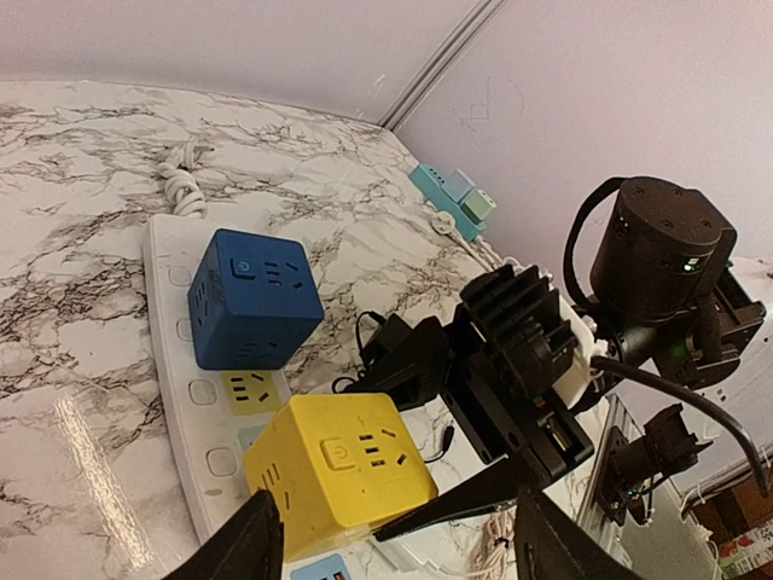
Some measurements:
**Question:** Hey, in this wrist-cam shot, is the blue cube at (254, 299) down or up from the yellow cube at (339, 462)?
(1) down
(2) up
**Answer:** 2

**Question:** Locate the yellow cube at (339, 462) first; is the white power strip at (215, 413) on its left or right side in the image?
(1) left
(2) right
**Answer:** 1

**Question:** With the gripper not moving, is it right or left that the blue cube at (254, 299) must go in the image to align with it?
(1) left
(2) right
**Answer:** 2

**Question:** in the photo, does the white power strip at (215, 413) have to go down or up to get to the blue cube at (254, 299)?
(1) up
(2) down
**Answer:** 1

